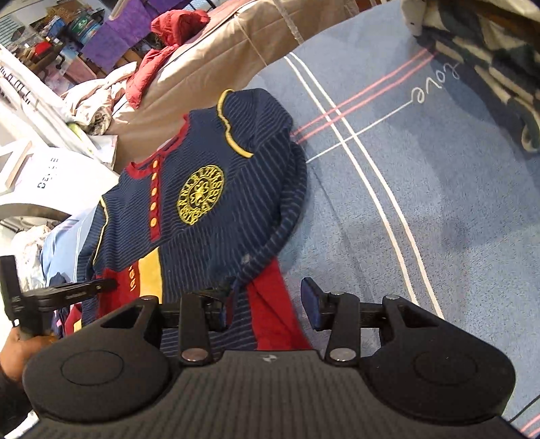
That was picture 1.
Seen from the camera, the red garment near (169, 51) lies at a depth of 0.809 m.
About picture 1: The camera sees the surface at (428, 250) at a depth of 0.151 m.
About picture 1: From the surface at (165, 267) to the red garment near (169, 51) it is 0.982 m.
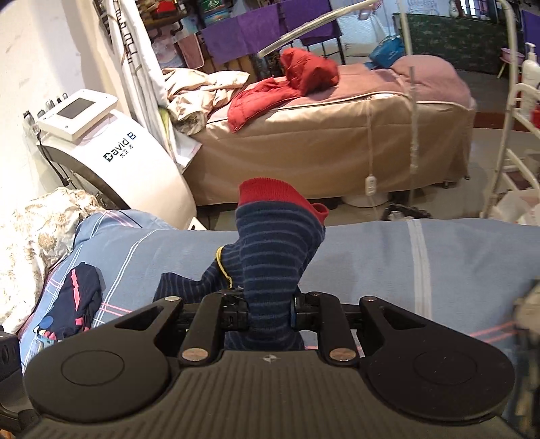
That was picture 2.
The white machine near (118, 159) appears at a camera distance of 0.818 m.
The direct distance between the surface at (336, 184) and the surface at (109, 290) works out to 0.964 m.
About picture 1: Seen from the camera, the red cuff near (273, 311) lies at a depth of 0.186 m.
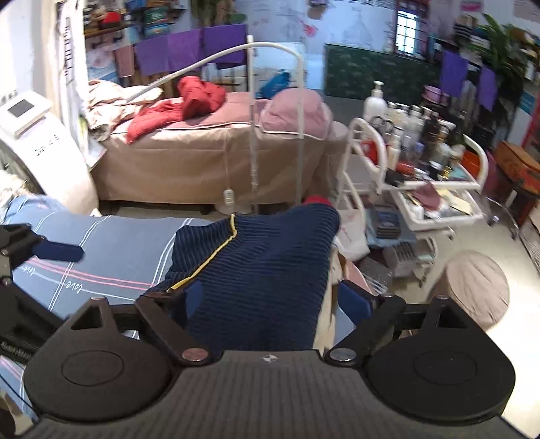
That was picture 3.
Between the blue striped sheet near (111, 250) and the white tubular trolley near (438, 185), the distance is 1.024 m.
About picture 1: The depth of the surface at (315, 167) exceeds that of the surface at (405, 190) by 0.051 m.
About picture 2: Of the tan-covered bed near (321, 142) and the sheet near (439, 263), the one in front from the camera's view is the sheet.
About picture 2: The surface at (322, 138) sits 0.929 m from the camera.
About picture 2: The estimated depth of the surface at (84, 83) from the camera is 0.905 m.
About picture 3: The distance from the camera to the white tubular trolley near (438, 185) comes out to 0.723 m.
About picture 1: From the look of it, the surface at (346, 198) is 0.201 m from the camera.
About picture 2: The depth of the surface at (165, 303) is 0.079 m.
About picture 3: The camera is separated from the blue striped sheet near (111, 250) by 0.541 m.
